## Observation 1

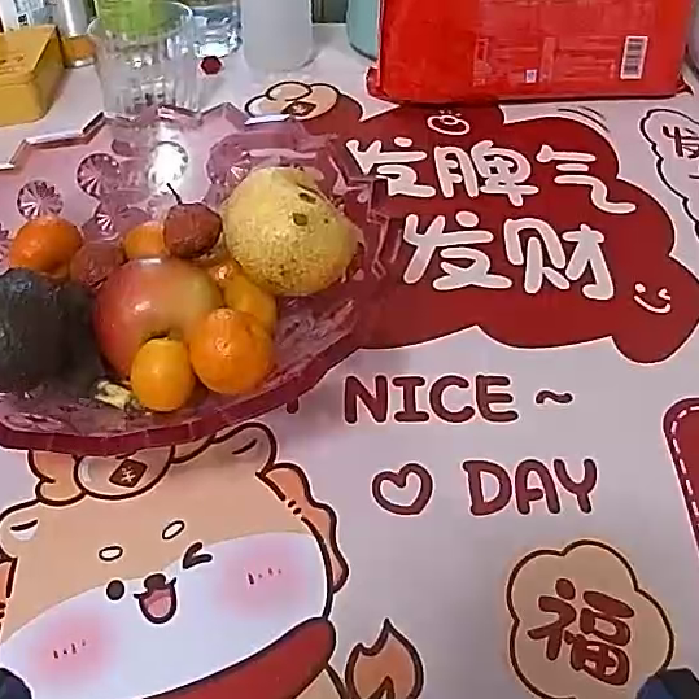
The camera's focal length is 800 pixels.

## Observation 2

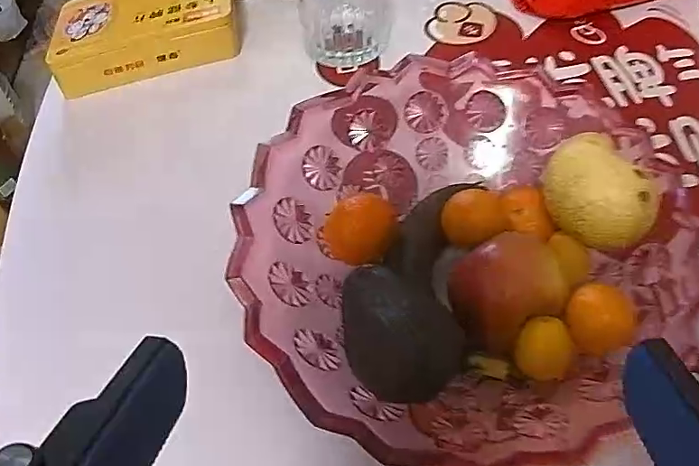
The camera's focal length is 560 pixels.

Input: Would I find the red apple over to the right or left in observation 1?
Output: Left
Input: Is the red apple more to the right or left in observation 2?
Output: Right
